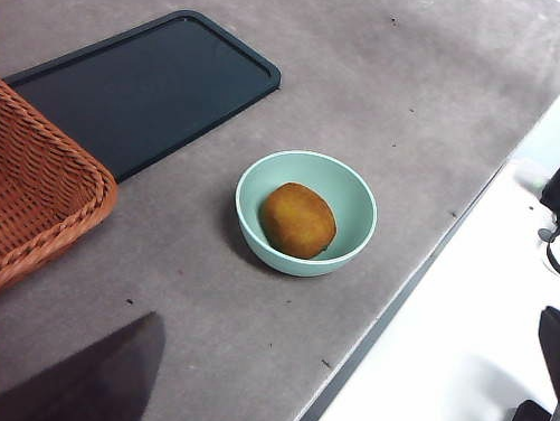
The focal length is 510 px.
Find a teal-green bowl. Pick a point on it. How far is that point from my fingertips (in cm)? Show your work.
Where the fingertips would meet: at (358, 323), depth ≈ 12.3 cm
Teal-green bowl: at (321, 172), depth ≈ 48.6 cm
Forward = object depth − fingertip depth = 48.6 − 12.3 = 36.3 cm
Right of the fingertips ≈ -3.2 cm
Down from the fingertips ≈ -5.7 cm
Distance = √(forward² + right² + down²) = √(36.3² + (-3.2)² + (-5.7)²) = 36.9 cm
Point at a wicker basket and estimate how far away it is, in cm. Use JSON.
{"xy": [50, 192], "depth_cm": 41.0}
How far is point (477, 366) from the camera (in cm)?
43.8
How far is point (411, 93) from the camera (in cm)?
66.2
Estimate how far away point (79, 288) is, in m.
0.391
